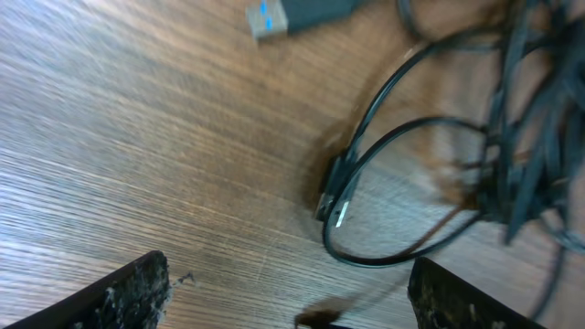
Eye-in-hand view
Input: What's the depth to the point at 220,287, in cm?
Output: I'd say 13.5 centimetres.
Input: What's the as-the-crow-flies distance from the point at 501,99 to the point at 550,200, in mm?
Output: They're about 68 millimetres apart.
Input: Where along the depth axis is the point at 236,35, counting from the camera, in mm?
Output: The point at 236,35 sits about 111 millimetres away.
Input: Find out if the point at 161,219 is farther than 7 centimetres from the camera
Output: yes
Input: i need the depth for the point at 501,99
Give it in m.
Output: Estimated at 0.140 metres.
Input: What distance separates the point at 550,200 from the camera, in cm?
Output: Close to 15.9 centimetres.
